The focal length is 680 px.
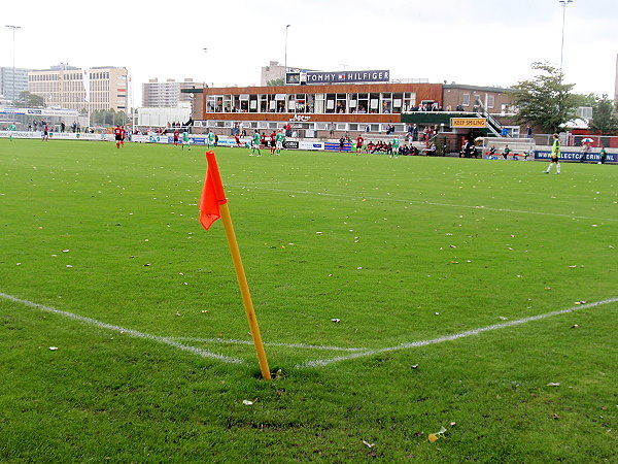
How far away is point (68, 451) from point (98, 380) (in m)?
1.15

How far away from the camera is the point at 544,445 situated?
4.66 meters

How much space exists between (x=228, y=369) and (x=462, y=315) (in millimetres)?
3088

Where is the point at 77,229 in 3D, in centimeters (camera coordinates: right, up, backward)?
(-442, 5, -1303)

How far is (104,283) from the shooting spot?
8766mm

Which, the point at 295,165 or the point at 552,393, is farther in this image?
the point at 295,165

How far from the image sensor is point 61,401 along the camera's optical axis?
512 cm

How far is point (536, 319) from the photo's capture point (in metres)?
7.62

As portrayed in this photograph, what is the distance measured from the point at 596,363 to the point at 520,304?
6.69 feet

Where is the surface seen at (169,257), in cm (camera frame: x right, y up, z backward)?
(-216, -39, -1054)

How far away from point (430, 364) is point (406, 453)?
166cm

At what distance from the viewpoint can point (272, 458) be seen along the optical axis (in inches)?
174

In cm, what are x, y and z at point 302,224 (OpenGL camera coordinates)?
(-14, 17, -1469)

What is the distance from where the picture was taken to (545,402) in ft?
17.6

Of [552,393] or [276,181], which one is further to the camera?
[276,181]

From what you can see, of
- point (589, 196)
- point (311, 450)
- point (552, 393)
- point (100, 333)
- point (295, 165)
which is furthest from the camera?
point (295, 165)

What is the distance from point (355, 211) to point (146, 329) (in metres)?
10.7

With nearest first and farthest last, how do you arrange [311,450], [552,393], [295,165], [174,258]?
[311,450], [552,393], [174,258], [295,165]

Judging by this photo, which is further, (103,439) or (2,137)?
(2,137)

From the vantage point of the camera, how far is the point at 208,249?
37.2 feet

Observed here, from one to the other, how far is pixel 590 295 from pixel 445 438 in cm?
488

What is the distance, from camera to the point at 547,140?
62094mm

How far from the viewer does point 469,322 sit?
745 centimetres
